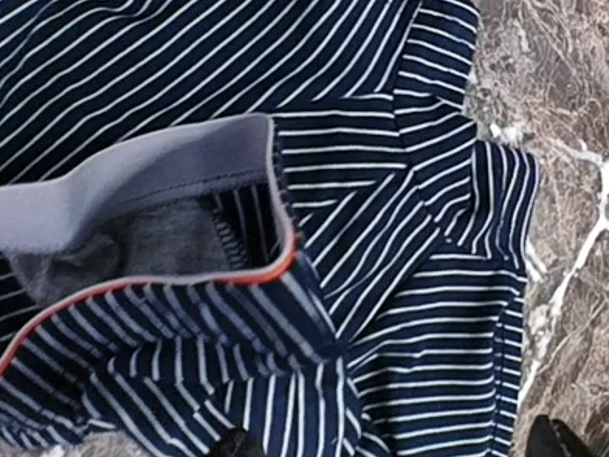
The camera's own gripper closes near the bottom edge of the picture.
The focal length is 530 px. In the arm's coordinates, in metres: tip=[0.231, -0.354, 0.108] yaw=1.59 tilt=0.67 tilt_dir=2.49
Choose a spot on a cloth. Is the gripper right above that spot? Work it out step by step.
Cloth: pixel (355, 336)
Going straight down, the gripper lands at: (305, 371)
Offset right in the image: about 0.027 m
Offset up in the image: about 0.001 m
Image right, in the arm's axes = (cos(yaw), sin(yaw)) = (cos(1.59), sin(1.59)) = (-0.019, 1.000)
Image up, in the arm's axes = (-sin(yaw), cos(yaw)) = (-1.000, -0.019)
Move = offset right * image right + offset up * image up = 0.027 * (-0.019, 1.000) + 0.001 * (-1.000, -0.019) = (-0.002, 0.027) m
Target = tip + move = (0.231, -0.354) + (-0.002, 0.027) = (0.229, -0.327) m
Length of the move = sqrt((-0.002)^2 + 0.027^2) = 0.027 m
Lined up (within 0.02 m)? 0.027 >= 0.02, so no
